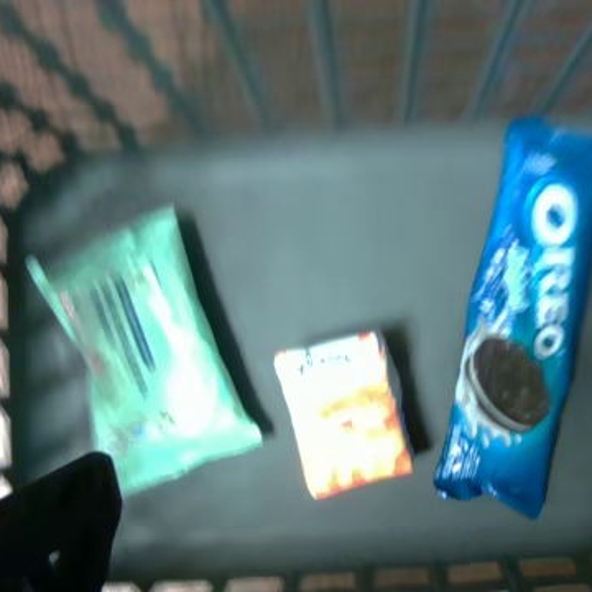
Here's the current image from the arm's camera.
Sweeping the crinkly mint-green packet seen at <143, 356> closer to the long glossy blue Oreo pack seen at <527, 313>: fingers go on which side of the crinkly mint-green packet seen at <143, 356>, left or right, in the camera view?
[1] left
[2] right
1
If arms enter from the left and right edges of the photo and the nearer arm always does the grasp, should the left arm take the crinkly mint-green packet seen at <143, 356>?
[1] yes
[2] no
1
